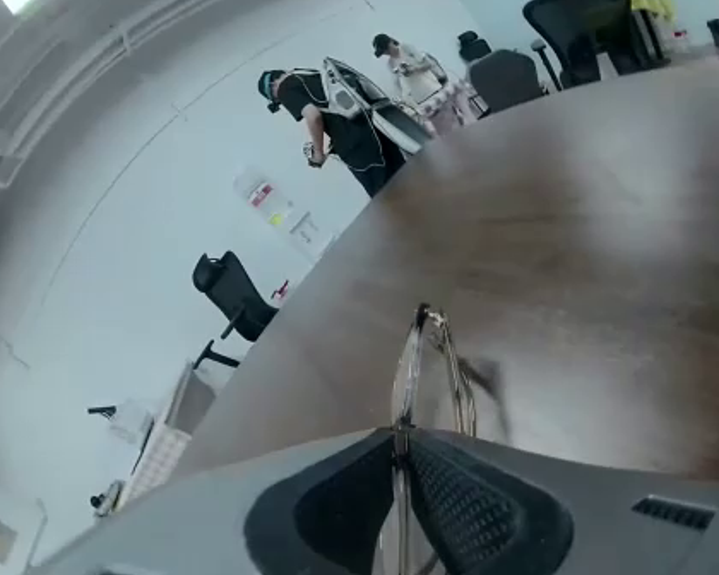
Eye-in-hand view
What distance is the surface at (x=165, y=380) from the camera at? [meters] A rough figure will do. 1.9 m.
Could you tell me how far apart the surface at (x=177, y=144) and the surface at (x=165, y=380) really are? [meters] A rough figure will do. 1.9 m.
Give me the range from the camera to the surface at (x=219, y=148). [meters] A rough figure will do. 1.9 m.
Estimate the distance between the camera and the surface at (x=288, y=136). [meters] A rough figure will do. 2.1 m.
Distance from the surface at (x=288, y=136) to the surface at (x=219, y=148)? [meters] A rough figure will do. 0.6 m.
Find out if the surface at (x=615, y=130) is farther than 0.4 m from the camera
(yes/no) No.
